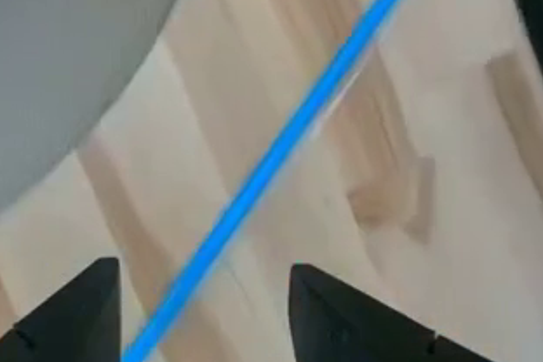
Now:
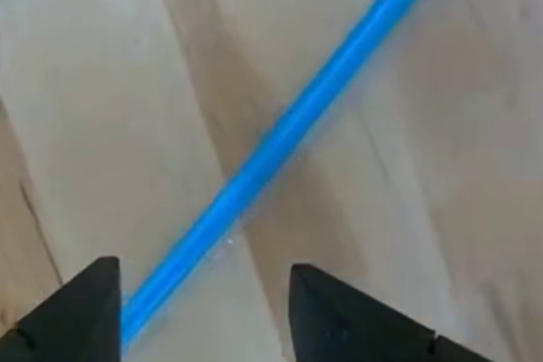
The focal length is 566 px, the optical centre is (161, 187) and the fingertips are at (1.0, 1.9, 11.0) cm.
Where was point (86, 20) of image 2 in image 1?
[52, 225]
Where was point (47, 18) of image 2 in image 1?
[28, 225]
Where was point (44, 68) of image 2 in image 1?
[26, 257]
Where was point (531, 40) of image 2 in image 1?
[333, 218]
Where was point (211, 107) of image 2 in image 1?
[135, 273]
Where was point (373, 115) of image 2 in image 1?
[241, 272]
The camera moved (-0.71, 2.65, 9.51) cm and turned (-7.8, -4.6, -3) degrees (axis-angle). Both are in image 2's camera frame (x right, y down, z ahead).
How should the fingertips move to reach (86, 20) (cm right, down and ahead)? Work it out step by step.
In image 1: (52, 225)
Lens distortion: small
Without the rotation = (52, 225) rotated by (7.8, 4.6, 3) degrees = (99, 143)
Parallax in y = 143 - 20 = 123 px
Pixels from centre = 143 - 187 = -44 px
Depth = (focal length × move down - pixels from centre × move ahead) / parallax = (566 × 2.65 - (-44) × 9.51) / 123 = (1499.9 - (-418.44)) / 123 = 1918.34 / 123 = 15.6 cm
Right of the camera = (x - centre x) × depth / focal length = (86 - 161) × 15.6 / 566 = -2.1 cm
Down from the camera = (y - centre y) × depth / focal length = (20 - 187) × 15.6 / 566 = -4.6 cm
Offset = (right, down, depth) - fingertips = (-2.1, -4.6, 15.6) - (1.0, 1.9, 11.0) = (-3.1, -6.5, 4.6) cm
Between the fingers? no
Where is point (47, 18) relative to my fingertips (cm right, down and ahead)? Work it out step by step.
In image 1: (28, 225)
Lens distortion: small
Without the rotation = (28, 225) rotated by (7.8, 4.6, 3) degrees = (75, 142)
Parallax in y = 142 - 18 = 124 px
Pixels from centre = 142 - 187 = -45 px
Depth = (focal length × move down - pixels from centre × move ahead) / parallax = (566 × 2.65 - (-45) × 9.51) / 124 = (1499.9 - (-427.95)) / 124 = 1927.85 / 124 = 15.5 cm
Right of the camera = (x - centre x) × depth / focal length = (47 - 161) × 15.5 / 566 = -3.1 cm
Down from the camera = (y - centre y) × depth / focal length = (18 - 187) × 15.5 / 566 = -4.6 cm
Offset = (right, down, depth) - fingertips = (-3.1, -4.6, 15.5) - (1.0, 1.9, 11.0) = (-4.1, -6.5, 4.5) cm
Between the fingers? no
